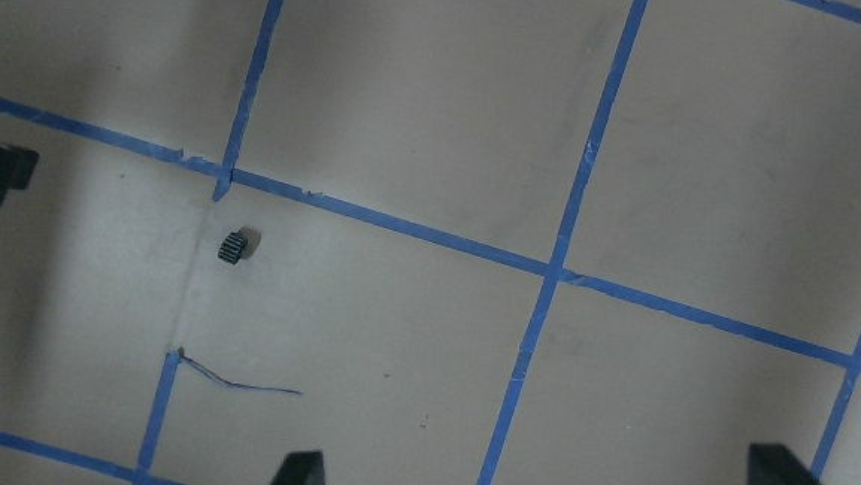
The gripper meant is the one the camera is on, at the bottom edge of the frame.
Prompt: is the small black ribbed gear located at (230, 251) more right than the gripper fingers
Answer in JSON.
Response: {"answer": false}

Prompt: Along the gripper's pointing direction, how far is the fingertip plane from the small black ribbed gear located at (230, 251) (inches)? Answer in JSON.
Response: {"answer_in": 13.2}

